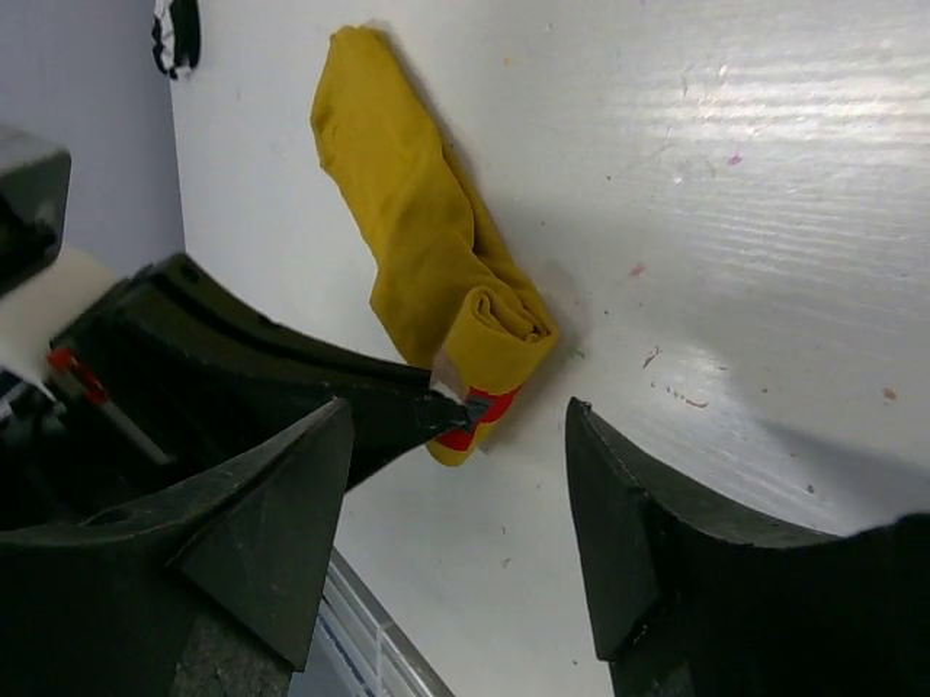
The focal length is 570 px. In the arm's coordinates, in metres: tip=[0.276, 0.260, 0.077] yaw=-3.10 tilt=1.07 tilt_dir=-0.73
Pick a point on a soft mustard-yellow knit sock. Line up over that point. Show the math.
Soft mustard-yellow knit sock: at (499, 334)
Going straight down, the gripper lands at: (619, 376)
Error right in the image ≈ -0.025 m
Error up in the image ≈ 0.013 m
Image right, in the arm's axes = (cos(yaw), sin(yaw)) = (cos(-3.10), sin(-3.10)) = (-0.999, -0.042)
Image up, in the arm's axes = (-sin(yaw), cos(yaw)) = (0.042, -0.999)
Move = error right × image right + error up × image up = -0.025 × (-0.999, -0.042) + 0.013 × (0.042, -0.999) = (0.026, -0.012) m
Goal = tip + move = (0.276, 0.260) + (0.026, -0.012) = (0.302, 0.248) m
Distance to move = √(0.026² + (-0.012)²) = 0.029 m
Lined up before moving (within 0.02 m)? 0.029 ≥ 0.02, so no
